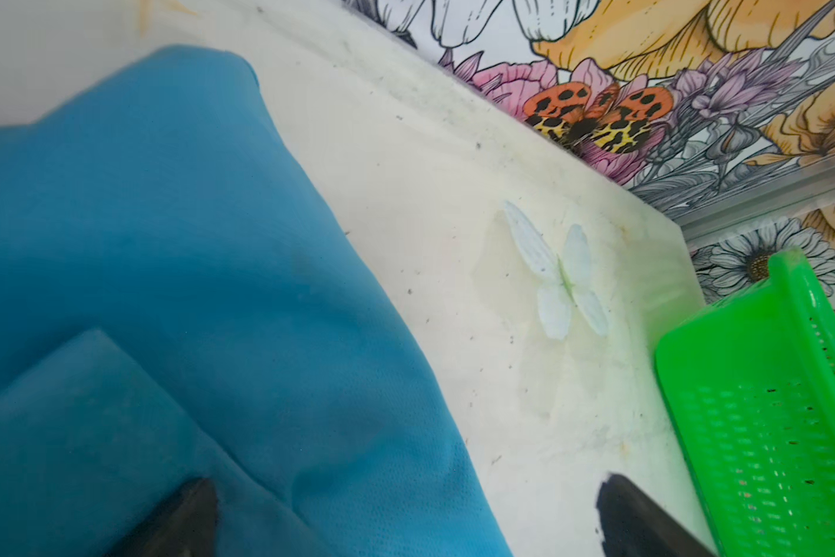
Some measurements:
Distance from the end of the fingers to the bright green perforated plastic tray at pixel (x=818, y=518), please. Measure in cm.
About 28.8 cm.
